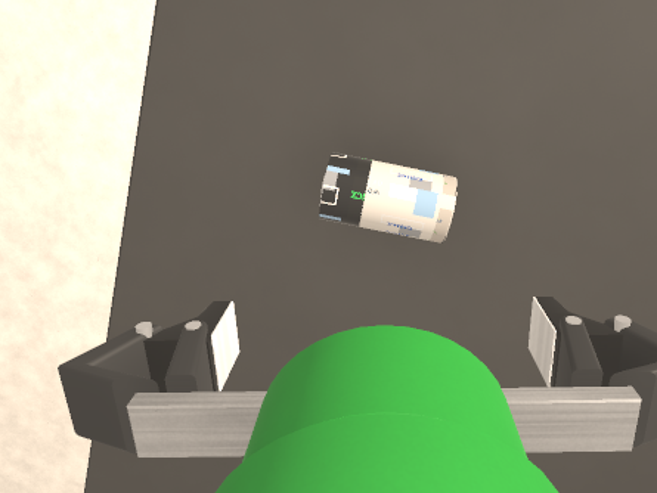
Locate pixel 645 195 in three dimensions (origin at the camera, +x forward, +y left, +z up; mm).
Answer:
(236, -163, 26)

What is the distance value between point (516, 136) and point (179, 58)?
0.169 meters

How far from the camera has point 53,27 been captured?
1183mm

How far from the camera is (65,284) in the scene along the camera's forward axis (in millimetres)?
1433

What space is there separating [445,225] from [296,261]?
90mm

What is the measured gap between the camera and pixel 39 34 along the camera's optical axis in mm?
1194

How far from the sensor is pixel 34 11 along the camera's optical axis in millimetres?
1176

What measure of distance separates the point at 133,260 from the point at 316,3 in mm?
168

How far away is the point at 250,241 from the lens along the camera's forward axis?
273mm

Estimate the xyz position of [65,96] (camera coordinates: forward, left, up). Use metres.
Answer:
(1.240, 0.621, 0.361)

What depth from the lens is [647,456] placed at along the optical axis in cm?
29.3

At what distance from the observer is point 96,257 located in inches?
54.77

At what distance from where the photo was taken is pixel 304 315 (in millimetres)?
286

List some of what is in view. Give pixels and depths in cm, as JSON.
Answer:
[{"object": "battery", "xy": [387, 198], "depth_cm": 22.1}]
